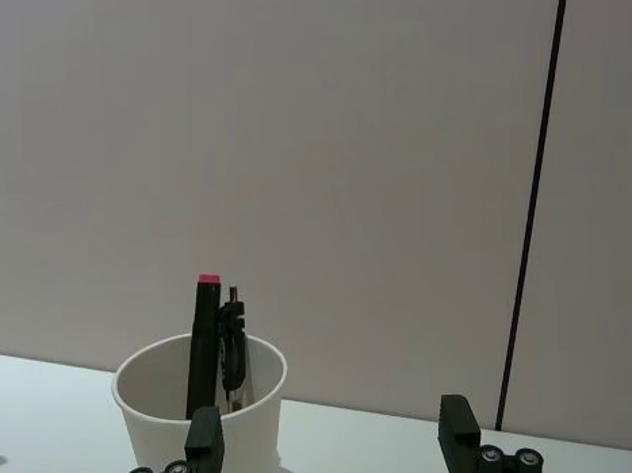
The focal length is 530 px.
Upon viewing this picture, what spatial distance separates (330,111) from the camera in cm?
36.4

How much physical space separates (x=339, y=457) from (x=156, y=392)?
0.525 ft

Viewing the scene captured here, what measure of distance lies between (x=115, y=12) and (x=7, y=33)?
0.305 ft

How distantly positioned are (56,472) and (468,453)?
0.350 m

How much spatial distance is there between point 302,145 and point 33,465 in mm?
306

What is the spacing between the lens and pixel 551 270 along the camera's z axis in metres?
0.366

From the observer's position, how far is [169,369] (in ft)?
1.018

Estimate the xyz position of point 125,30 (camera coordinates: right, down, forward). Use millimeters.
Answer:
(-134, -145, 379)

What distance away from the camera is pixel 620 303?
36.2 cm

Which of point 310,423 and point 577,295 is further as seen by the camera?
point 310,423

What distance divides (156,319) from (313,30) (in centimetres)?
27.2

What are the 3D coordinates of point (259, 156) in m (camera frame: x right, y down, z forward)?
(-0.041, -0.058, 0.388)

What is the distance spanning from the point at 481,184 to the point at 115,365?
36.0 centimetres

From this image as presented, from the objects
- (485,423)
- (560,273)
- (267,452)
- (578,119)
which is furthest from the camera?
(485,423)

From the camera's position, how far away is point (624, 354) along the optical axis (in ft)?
1.226

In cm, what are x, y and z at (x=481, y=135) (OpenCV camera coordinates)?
(10.7, -6.5, 34.6)

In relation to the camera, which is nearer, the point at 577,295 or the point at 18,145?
the point at 577,295

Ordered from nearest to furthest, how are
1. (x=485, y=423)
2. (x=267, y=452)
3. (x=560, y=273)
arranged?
(x=267, y=452) < (x=560, y=273) < (x=485, y=423)

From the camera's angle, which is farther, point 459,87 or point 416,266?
point 416,266

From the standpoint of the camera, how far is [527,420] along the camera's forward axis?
411 mm

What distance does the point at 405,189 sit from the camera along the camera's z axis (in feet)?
1.216

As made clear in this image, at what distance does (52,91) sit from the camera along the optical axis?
409mm

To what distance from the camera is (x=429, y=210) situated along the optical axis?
0.372m
